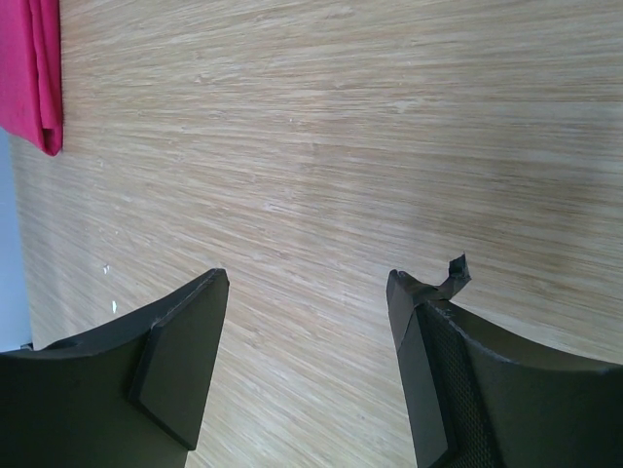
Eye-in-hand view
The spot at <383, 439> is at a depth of 21.2cm.
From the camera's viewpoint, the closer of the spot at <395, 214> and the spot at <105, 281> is the spot at <395, 214>.
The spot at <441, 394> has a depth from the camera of 9.1cm.
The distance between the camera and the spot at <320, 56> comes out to 20.2cm.
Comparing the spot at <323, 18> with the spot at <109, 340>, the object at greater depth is the spot at <323, 18>.
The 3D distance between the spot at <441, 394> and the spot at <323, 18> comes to 18.6cm.
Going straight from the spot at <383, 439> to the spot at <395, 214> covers 12.6cm.
